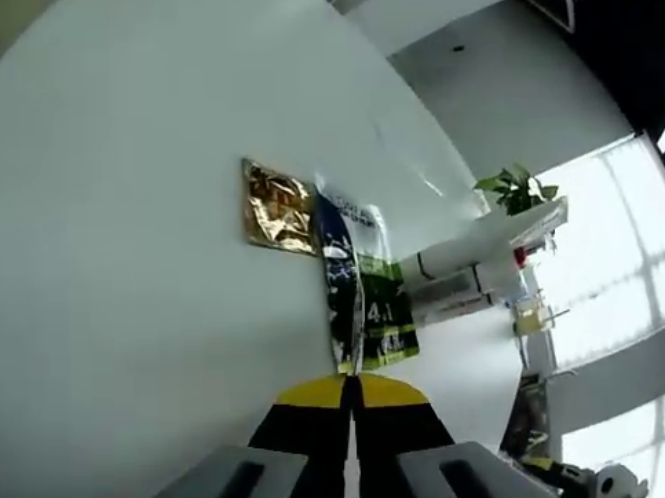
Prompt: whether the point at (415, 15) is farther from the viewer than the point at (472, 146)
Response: No.

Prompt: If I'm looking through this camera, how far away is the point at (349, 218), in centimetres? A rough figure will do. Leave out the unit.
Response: 25

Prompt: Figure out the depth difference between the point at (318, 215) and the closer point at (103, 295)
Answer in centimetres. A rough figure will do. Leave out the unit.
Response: 13

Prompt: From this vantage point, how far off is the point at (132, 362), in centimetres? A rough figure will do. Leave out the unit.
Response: 9

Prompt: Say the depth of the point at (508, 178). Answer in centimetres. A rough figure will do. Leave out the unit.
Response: 99

